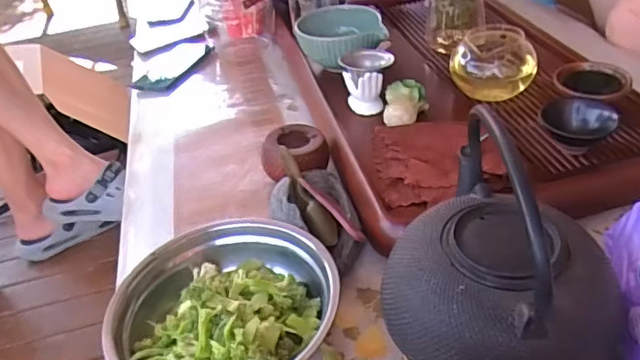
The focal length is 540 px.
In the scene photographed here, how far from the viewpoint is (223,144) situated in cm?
75.9

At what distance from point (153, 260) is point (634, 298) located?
0.411 metres

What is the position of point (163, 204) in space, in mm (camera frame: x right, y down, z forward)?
(-196, 30, 684)

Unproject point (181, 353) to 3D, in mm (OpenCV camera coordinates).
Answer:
(-113, 142, 444)

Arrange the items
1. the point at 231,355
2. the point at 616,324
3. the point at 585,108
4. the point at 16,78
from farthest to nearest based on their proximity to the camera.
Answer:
the point at 16,78 → the point at 585,108 → the point at 231,355 → the point at 616,324

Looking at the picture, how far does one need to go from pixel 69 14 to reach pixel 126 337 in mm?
2305

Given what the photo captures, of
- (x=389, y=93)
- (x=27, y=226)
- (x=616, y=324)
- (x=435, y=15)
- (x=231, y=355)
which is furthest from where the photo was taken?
(x=27, y=226)

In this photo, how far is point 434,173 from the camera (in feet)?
1.868

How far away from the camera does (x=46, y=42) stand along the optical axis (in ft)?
6.648

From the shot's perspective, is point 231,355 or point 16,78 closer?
point 231,355

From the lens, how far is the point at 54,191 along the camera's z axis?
3.499ft

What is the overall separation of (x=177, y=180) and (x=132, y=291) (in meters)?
0.233

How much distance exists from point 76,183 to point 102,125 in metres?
0.376

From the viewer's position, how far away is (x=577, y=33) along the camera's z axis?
96.2cm

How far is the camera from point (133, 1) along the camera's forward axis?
101.59 inches

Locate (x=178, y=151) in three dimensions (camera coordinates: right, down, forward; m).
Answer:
(-0.197, -0.040, 0.758)

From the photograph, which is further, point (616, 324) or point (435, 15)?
point (435, 15)

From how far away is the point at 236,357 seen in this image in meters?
0.419

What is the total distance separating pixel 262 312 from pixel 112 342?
0.408ft

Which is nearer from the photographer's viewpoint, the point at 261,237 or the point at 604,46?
the point at 261,237

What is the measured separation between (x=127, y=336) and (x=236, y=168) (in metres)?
0.283

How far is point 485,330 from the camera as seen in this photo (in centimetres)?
35.0

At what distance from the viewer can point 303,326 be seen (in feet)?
1.527
